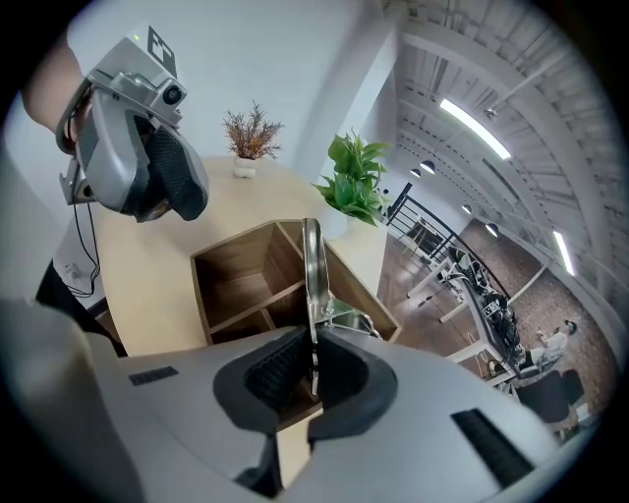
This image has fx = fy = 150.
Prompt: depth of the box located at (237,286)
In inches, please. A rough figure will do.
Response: Close to 9 in.

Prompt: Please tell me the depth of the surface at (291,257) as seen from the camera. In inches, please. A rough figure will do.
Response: The camera is 7 in from the surface at (291,257).

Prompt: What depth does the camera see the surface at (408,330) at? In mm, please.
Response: I'd estimate 1275 mm.

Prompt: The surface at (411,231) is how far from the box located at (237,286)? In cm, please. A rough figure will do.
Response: It's about 336 cm.

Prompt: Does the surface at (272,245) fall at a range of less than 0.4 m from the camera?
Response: yes

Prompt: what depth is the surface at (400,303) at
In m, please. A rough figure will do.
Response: Approximately 1.56 m.

